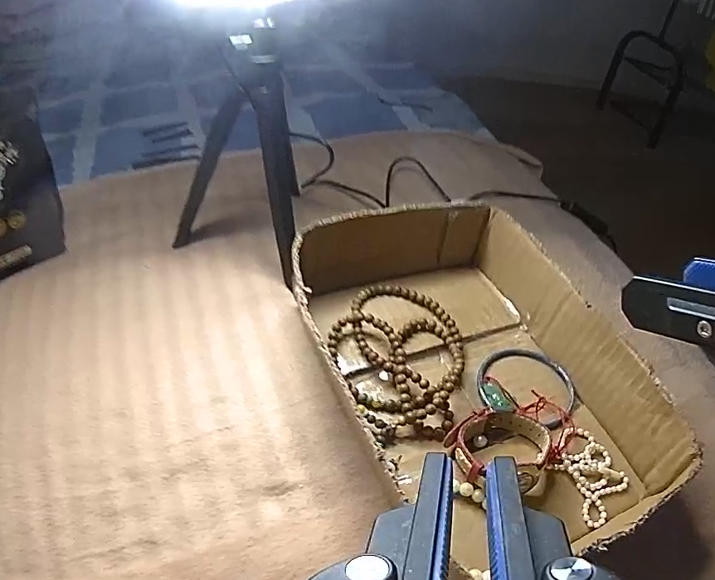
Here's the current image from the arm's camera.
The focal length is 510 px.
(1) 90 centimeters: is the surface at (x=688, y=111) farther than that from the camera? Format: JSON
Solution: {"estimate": true}
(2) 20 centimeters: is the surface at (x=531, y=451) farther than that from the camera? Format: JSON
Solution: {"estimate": true}
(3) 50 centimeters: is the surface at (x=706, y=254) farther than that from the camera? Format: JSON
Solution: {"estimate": true}
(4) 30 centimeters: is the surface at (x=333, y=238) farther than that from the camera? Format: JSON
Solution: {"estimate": true}
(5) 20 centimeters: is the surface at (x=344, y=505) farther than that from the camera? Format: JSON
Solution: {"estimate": true}
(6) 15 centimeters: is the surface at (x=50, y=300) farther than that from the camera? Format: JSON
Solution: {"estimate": true}
